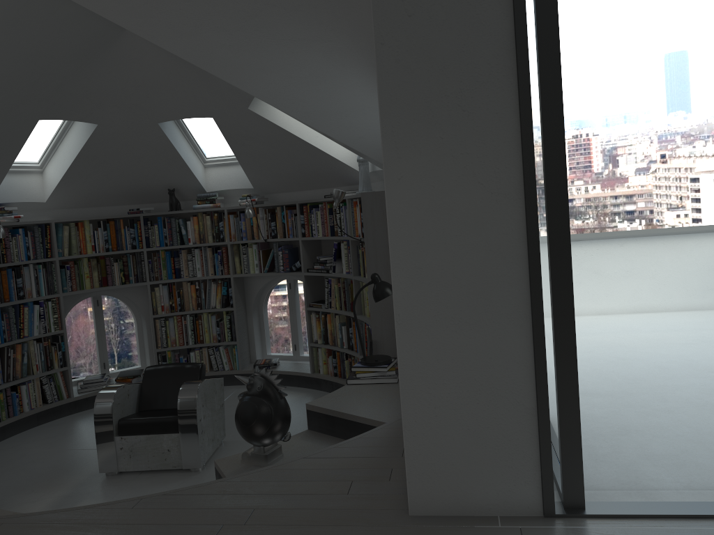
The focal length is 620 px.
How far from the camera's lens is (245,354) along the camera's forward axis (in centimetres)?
725

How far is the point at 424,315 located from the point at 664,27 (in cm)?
1701

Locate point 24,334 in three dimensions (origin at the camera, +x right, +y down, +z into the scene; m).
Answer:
(-3.30, 0.85, 6.14)

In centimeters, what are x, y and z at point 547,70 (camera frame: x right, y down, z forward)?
(71, -66, 229)

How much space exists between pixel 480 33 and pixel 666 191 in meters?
16.4

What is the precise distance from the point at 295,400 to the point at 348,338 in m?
0.88

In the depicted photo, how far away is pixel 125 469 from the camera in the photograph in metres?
4.80

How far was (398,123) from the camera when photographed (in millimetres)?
2367

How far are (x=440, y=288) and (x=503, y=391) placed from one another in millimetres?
465

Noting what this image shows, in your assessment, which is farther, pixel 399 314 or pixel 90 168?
pixel 90 168

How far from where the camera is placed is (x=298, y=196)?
7.03 meters

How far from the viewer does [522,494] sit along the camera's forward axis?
2405 millimetres

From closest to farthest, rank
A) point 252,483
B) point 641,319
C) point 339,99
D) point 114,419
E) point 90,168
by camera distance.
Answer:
point 252,483
point 339,99
point 114,419
point 641,319
point 90,168

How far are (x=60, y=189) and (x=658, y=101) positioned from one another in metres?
15.4

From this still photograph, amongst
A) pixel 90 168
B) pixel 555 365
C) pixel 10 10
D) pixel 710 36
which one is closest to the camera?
pixel 555 365

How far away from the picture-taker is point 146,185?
693cm

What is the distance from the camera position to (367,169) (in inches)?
222

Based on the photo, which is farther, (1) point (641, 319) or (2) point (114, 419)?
(1) point (641, 319)

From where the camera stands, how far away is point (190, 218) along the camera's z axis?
7.30 meters

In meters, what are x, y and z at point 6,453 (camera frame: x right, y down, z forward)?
(-3.11, 1.82, 5.49)

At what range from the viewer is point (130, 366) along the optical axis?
77.7ft

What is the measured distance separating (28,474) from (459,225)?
4454 mm
